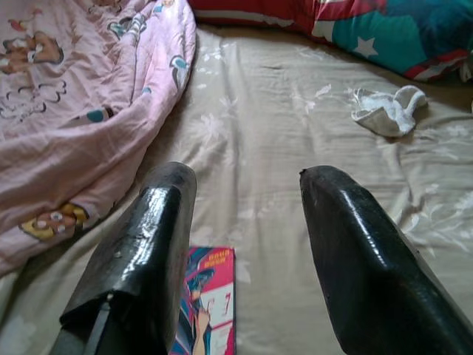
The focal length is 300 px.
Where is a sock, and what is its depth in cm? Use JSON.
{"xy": [389, 111], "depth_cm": 66.0}
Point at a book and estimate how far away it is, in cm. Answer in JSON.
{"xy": [208, 302], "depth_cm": 36.6}
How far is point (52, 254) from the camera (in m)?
0.403
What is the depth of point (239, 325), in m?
0.359
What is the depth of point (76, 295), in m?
0.060
